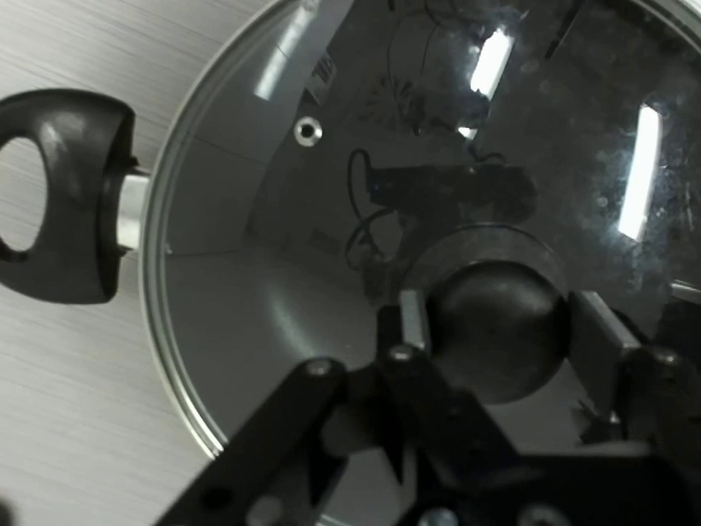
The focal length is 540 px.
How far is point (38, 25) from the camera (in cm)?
28.8
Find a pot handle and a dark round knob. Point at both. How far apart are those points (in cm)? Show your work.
Pot handle: pixel (70, 198), depth ≈ 20.7 cm
Dark round knob: pixel (499, 332), depth ≈ 15.8 cm
Offset in the image plane ≈ 16.3 cm
Depth offset = 20.7 - 15.8 = 4.9 cm
Straight-line distance = sqrt(offset in the image plane^2 + depth offset^2) = sqrt(16.3^2 + 4.9^2) = 17.0 cm
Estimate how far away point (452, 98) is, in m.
0.189
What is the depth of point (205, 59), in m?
0.293
